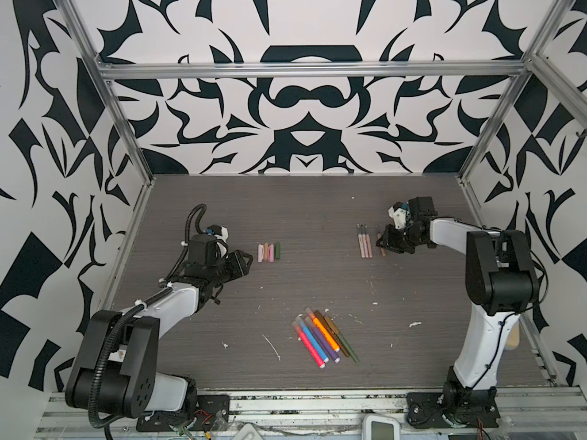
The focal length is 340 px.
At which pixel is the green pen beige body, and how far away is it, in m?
(360, 238), 1.046 m
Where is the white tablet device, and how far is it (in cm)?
(381, 434), 68.8 cm
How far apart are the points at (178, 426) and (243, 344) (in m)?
0.221
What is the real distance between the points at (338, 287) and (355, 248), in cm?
14.5
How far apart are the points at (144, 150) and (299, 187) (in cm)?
56.7
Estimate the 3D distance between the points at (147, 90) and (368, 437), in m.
1.069
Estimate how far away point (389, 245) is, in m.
0.926
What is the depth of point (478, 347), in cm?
60.8
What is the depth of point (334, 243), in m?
1.039
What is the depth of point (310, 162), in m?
1.235
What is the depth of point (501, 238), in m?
0.602
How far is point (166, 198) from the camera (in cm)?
121.8
